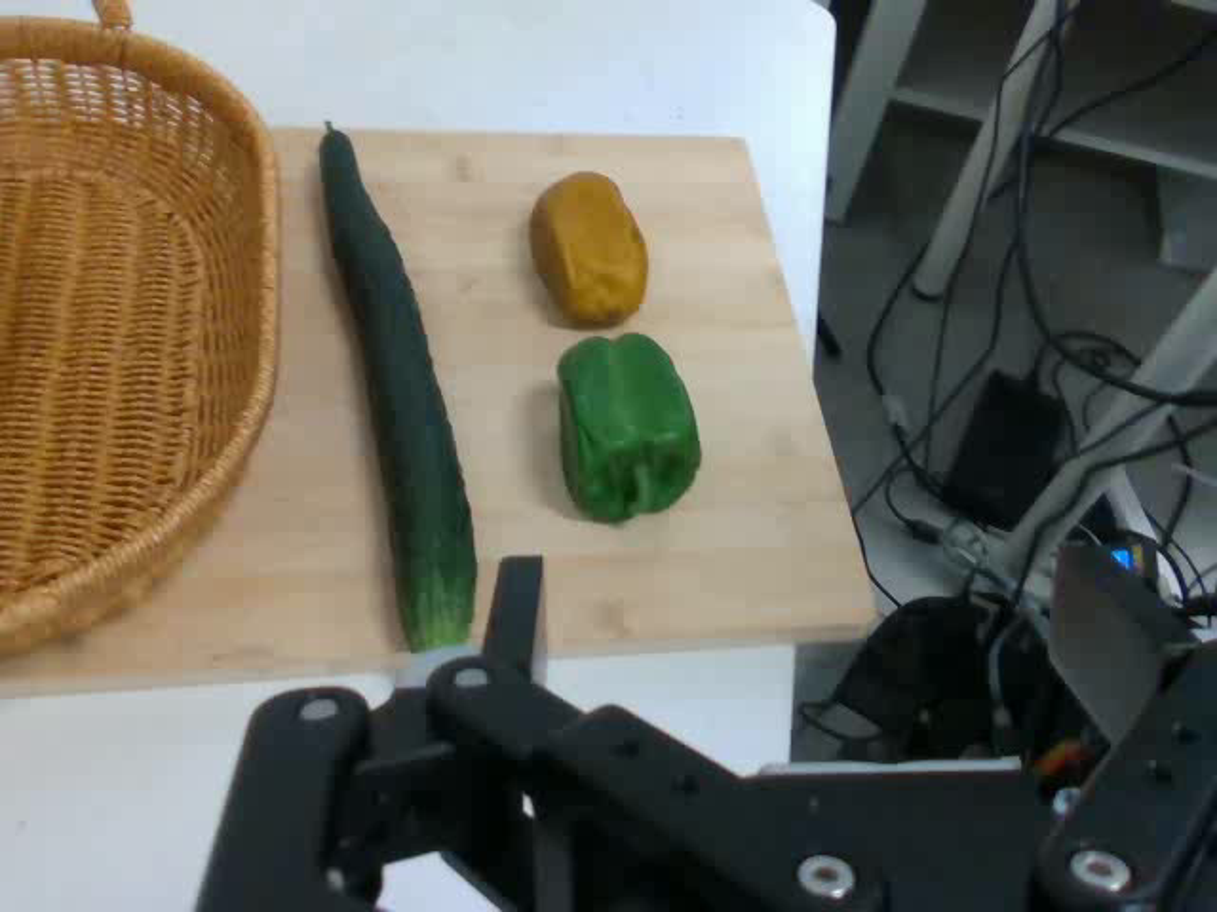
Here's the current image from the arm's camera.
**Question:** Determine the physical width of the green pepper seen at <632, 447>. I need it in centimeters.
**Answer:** 6.5 cm

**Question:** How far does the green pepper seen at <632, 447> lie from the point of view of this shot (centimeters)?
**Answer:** 54.1 cm

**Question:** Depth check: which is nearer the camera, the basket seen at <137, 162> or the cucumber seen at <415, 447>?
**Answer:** The cucumber

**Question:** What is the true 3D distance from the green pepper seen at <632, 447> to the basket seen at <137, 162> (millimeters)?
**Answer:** 345 mm

